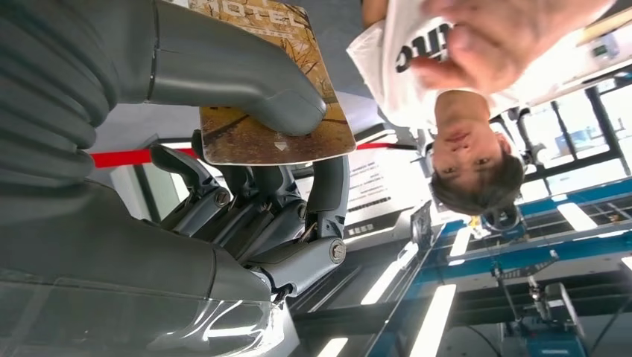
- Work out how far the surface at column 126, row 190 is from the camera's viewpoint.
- 12.9 ft
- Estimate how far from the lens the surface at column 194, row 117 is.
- 10.8 ft
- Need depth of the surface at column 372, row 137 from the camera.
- 25.7 ft
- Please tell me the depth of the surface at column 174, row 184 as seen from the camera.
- 11.2 ft
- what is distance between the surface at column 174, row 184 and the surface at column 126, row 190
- 3.1 ft
